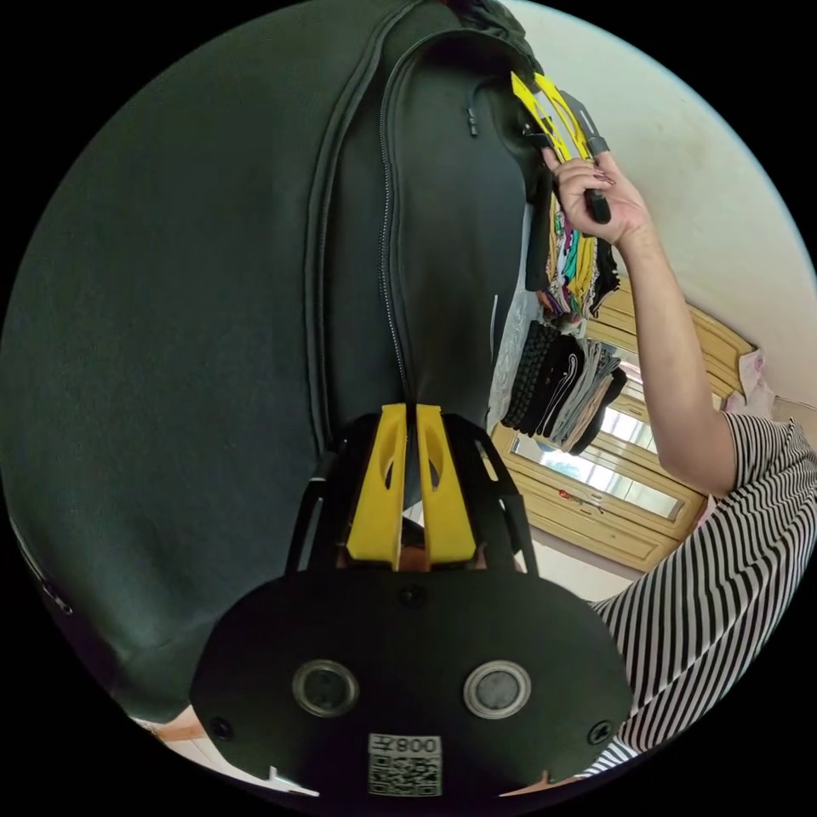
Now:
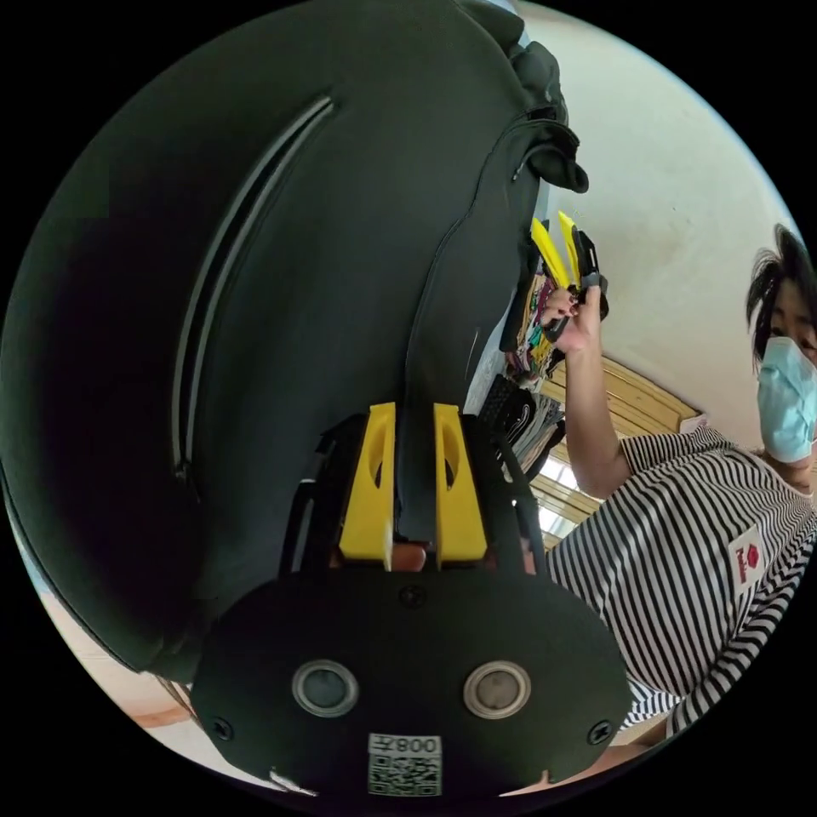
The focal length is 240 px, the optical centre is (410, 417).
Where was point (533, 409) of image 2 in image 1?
[581, 359]
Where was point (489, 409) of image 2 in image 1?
[528, 366]
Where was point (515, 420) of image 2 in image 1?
[561, 375]
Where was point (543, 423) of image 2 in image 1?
[595, 375]
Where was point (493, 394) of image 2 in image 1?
[530, 347]
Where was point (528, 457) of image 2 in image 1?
[583, 417]
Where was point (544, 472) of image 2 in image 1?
[602, 428]
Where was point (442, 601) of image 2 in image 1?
on the gripper
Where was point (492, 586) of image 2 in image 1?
on the gripper
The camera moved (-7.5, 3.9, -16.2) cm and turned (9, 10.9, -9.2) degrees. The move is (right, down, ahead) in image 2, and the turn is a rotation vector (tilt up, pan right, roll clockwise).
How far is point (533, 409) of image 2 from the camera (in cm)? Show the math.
Match in image 1: (581, 359)
Lens distortion: too large to triangulate
Estimated depth ≈ 96.9 cm
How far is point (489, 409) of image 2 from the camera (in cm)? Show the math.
Match in image 1: (528, 366)
Lens distortion: too large to triangulate
Estimated depth ≈ 102.3 cm
